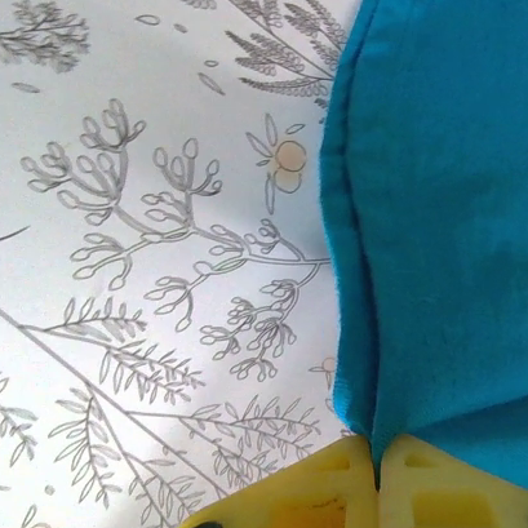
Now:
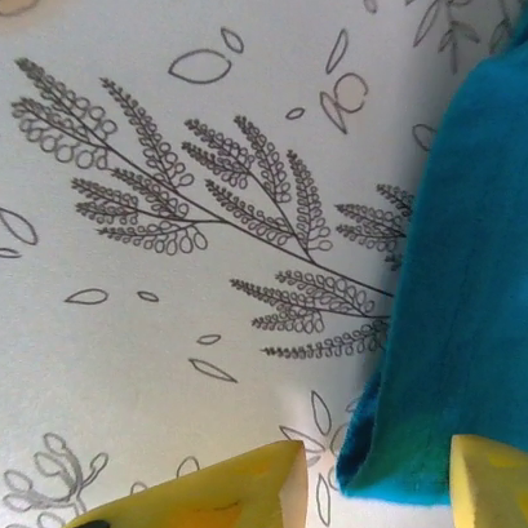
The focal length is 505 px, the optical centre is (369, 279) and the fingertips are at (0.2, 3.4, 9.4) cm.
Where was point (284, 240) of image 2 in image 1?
[256, 15]
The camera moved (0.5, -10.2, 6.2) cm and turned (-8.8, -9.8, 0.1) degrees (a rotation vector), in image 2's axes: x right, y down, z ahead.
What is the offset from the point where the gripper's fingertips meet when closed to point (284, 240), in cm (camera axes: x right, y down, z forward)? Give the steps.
Match in image 1: (256, 15)
Lens distortion: small
With the camera's turn undone = (256, 15) rotated by (8.8, 9.8, -0.1) degrees = (337, -85)
Shift in y = -85 - 240 = -325 px
Pixels from centre = -85 - 279 = -364 px
Depth = (focal length × move down - pixels from centre × move ahead) / shift = (505 × (-10.2) - (-364) × 6.2) / (-325) = (-5151 - (-2256.8)) / (-325) = -2894.2 / (-325) = 8.9 cm
Right of the camera = (x - centre x) × depth / focal length = (284 - 369) × 8.9 / 505 = -1.5 cm
Down from the camera = (y - centre y) × depth / focal length = (240 - 279) × 8.9 / 505 = -0.7 cm
Offset = (right, down, depth) - fingertips = (-1.5, -0.7, 8.9) - (0.2, 3.4, 9.4) = (-1.7, -4.1, -0.5) cm
Would the fingertips close on that exact spot? no
